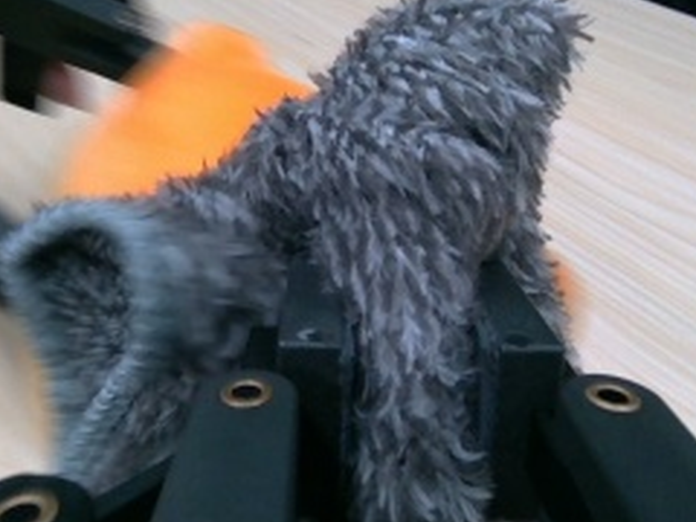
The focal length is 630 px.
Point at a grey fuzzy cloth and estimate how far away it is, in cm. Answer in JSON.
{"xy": [378, 175], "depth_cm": 8.1}
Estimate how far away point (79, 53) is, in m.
0.17
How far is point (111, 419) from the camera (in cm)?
9.3
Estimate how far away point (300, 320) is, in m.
0.08
